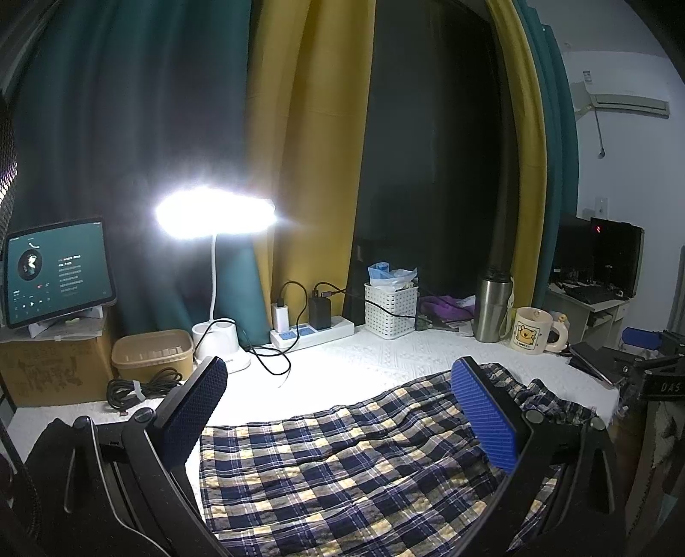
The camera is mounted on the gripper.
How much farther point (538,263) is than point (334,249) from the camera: 20 cm.
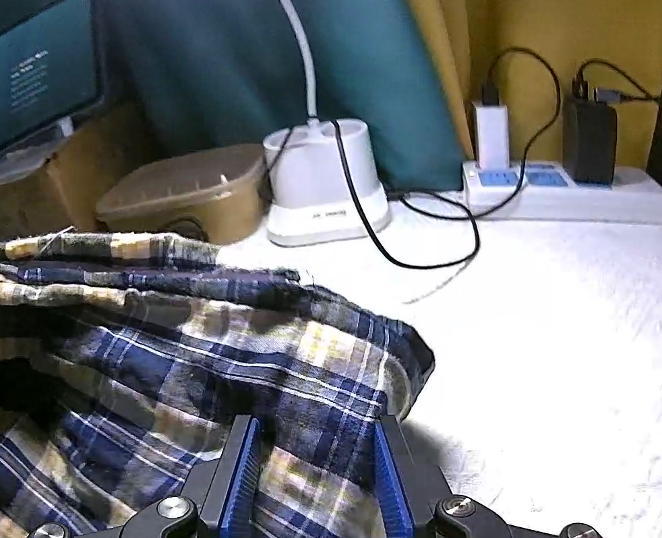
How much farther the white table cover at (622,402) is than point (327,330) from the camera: 4 cm.
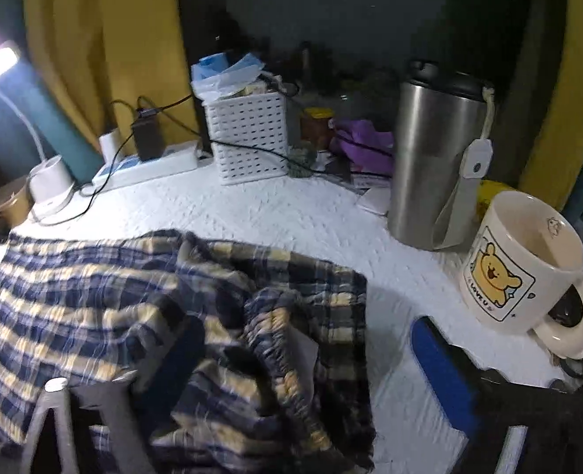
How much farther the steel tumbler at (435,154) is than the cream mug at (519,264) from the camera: 5 cm.
